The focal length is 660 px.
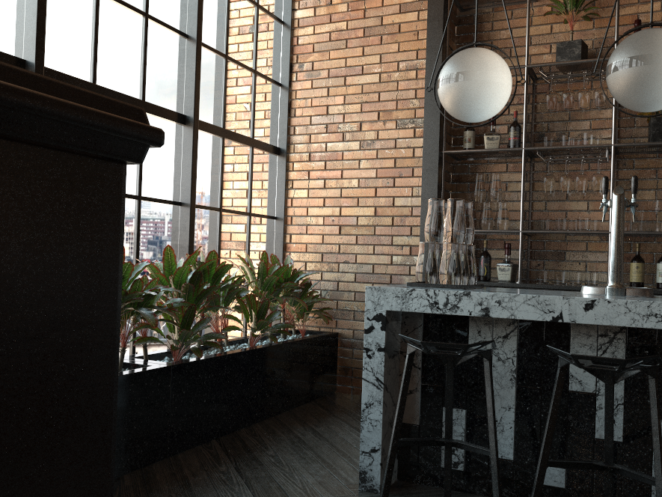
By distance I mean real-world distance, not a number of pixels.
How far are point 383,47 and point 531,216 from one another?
66.1 inches

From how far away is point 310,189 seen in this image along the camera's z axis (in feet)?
17.2

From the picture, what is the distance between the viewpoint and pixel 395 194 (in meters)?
4.94

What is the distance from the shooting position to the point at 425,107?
485cm

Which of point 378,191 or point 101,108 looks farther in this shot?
point 378,191

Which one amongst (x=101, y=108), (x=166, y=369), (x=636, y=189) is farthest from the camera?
(x=166, y=369)

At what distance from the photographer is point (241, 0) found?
15.8 feet

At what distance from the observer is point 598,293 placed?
9.42 ft

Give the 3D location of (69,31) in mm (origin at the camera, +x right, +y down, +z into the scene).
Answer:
(-1338, -1107, 3372)

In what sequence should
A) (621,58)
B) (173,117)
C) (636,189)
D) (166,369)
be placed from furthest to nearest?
(173,117) > (166,369) > (636,189) > (621,58)

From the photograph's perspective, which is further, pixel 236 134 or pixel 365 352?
pixel 236 134

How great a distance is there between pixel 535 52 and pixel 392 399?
10.3 ft

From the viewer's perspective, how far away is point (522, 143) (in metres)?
4.98

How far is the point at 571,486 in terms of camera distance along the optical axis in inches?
108

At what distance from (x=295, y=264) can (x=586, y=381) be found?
2899mm

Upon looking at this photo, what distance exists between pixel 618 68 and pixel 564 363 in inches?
48.8

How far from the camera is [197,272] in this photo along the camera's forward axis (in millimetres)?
3581

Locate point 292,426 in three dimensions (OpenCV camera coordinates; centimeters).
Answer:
(-24, 107, 400)

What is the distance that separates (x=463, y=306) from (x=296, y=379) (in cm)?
200

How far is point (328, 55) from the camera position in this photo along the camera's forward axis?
205 inches

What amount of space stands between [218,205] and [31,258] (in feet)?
13.4

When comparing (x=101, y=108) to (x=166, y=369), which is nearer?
(x=101, y=108)

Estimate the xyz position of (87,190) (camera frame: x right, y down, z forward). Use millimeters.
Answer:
(-234, -56, 632)
